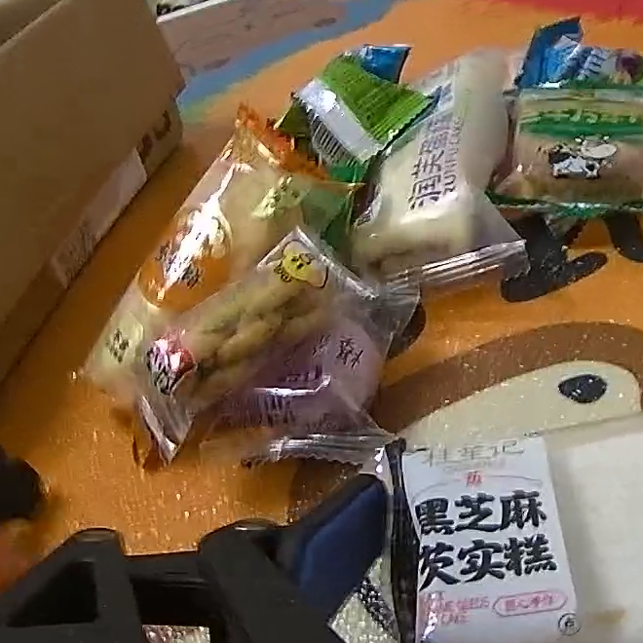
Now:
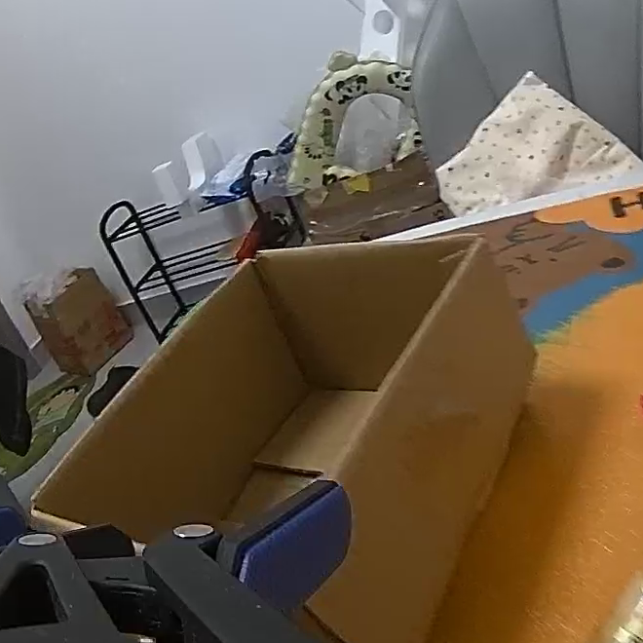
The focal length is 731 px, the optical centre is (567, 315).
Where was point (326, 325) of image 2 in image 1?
hidden
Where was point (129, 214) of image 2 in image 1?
out of view
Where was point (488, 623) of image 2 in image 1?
[62, 353]
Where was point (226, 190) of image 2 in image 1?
hidden
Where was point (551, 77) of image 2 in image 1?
out of view
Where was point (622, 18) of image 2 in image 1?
out of view
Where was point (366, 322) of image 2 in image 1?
hidden
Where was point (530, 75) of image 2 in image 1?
out of view
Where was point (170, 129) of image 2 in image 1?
out of view
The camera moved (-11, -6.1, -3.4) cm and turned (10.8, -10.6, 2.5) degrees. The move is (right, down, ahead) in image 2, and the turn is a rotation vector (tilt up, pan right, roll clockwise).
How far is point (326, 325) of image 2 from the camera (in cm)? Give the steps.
Same point in image 1: hidden, so can't triangulate
Depth by eye ~ 40.7 cm
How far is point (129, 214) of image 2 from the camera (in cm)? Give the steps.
Same point in image 1: out of view, so can't triangulate
Depth by eye ~ 217.1 cm
